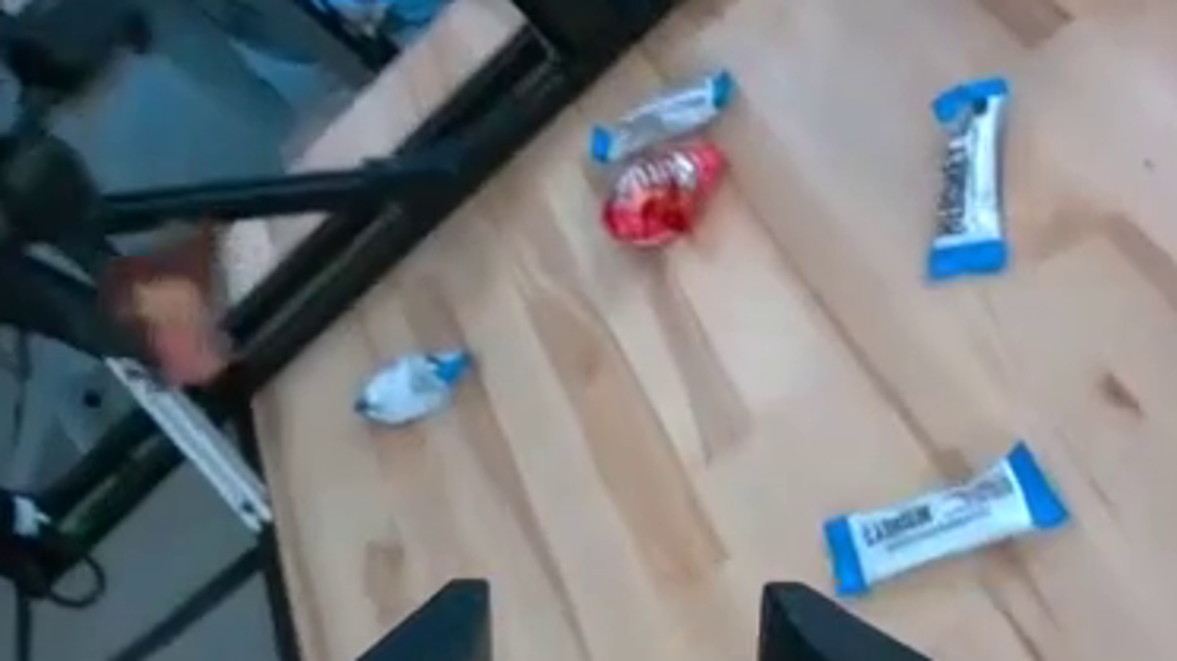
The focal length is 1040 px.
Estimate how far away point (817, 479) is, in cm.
46.9
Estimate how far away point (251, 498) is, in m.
0.704
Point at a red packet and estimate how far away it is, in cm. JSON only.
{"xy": [666, 185], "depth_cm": 55.8}
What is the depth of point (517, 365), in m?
0.611
